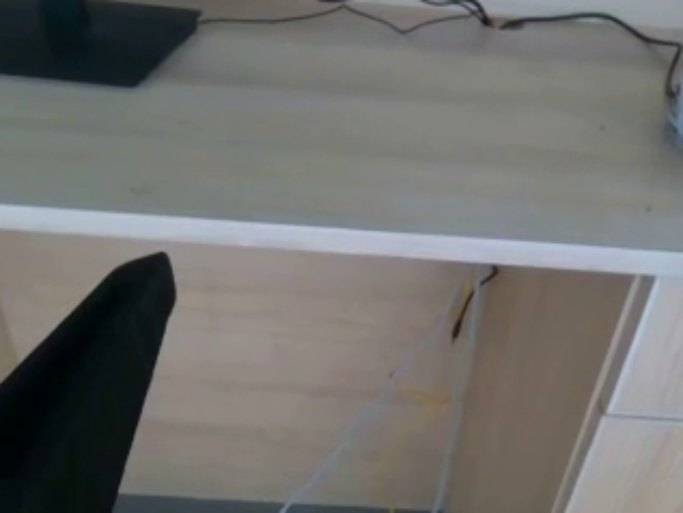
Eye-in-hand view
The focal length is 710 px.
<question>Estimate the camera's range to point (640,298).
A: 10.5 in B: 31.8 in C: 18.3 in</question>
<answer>C</answer>
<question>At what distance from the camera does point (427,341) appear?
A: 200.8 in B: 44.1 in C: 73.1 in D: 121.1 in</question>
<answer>B</answer>
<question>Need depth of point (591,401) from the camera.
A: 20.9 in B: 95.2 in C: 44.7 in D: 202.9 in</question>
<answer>A</answer>
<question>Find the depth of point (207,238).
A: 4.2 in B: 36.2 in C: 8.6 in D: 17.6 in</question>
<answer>D</answer>
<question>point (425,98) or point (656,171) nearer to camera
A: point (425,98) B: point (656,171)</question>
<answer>B</answer>
